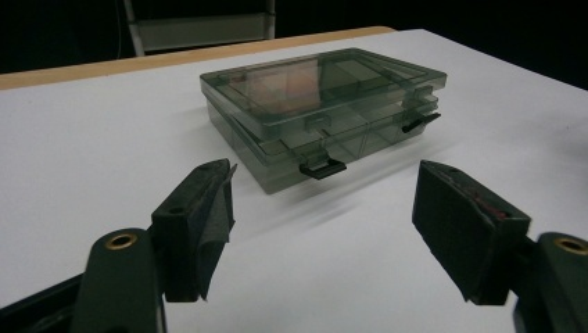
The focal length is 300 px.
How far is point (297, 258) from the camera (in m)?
0.199
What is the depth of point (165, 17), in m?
1.558
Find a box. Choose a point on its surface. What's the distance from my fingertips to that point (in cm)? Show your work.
Where the fingertips would meet: pixel (320, 186), depth ≈ 11.4 cm
Box: pixel (290, 126), depth ≈ 21.0 cm
Forward = object depth − fingertip depth = 21.0 − 11.4 = 9.6 cm
Right of the fingertips ≈ -1.2 cm
Down from the fingertips ≈ -3.5 cm
Total distance = √(forward² + right² + down²) = √(9.6² + (-1.2)² + (-3.5)²) = 10.3 cm
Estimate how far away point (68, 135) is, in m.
0.278
